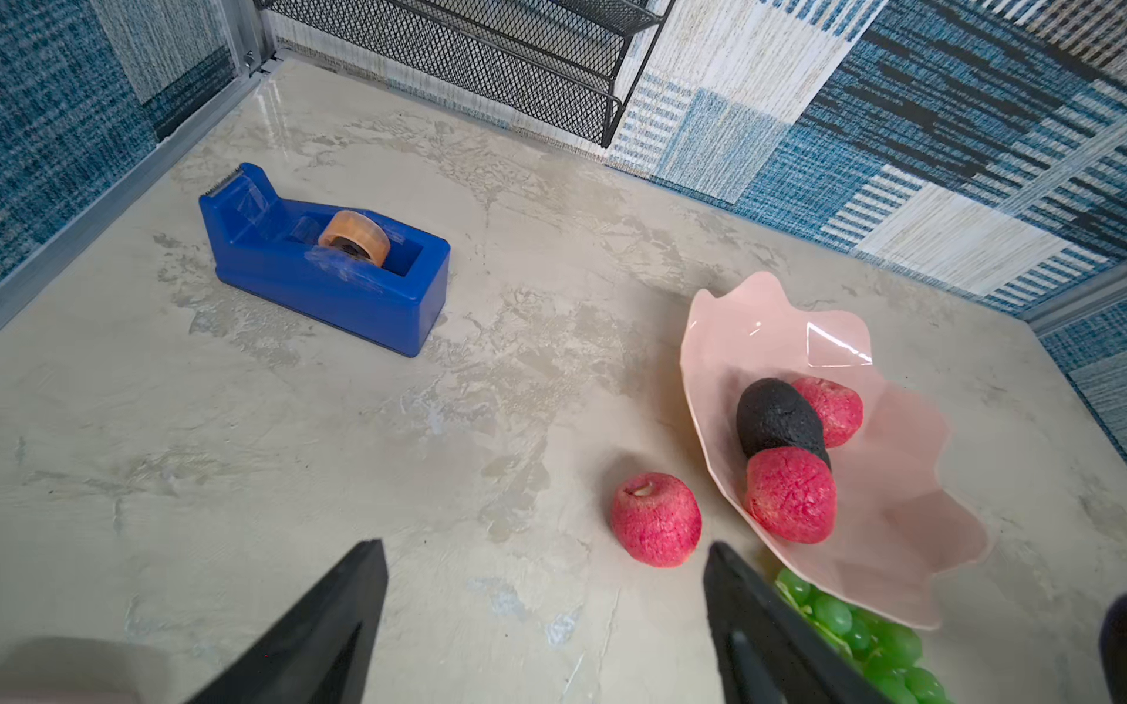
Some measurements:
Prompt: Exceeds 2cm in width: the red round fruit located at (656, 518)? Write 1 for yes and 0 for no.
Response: 1

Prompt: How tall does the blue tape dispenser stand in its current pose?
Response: 7cm

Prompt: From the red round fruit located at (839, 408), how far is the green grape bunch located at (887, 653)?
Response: 15cm

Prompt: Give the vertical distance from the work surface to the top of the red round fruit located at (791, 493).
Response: 8cm

